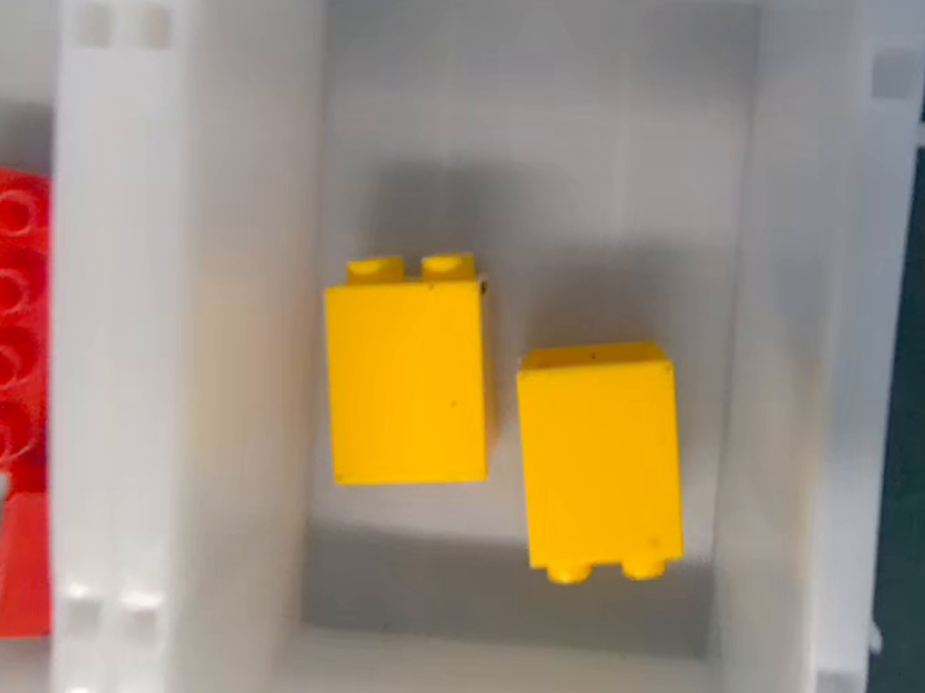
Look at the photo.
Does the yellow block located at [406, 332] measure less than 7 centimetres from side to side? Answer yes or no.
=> yes
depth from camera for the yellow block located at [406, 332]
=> ~18.7 centimetres
